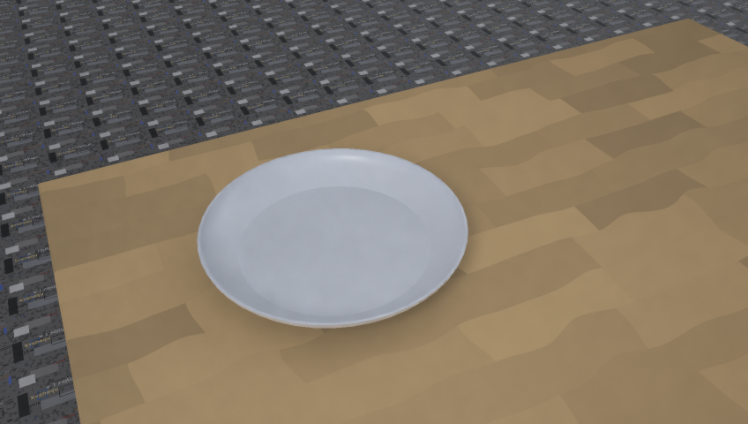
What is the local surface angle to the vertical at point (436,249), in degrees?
63
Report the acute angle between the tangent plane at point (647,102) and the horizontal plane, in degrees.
0
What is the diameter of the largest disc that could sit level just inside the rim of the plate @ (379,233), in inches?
7.5
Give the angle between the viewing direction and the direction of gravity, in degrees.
51
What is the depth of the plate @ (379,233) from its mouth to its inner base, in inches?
0.8
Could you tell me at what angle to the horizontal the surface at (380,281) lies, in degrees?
0
